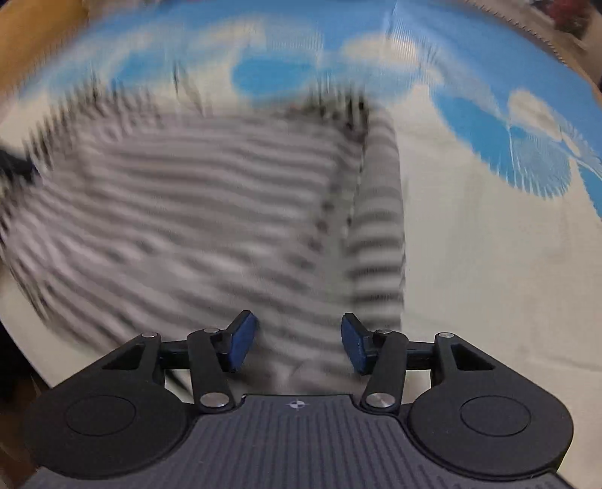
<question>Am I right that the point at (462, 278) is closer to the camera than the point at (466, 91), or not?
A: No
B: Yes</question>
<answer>B</answer>
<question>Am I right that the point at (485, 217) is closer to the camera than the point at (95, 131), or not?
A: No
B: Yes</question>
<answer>B</answer>
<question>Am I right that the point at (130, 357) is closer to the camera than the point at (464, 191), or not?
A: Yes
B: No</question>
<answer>A</answer>
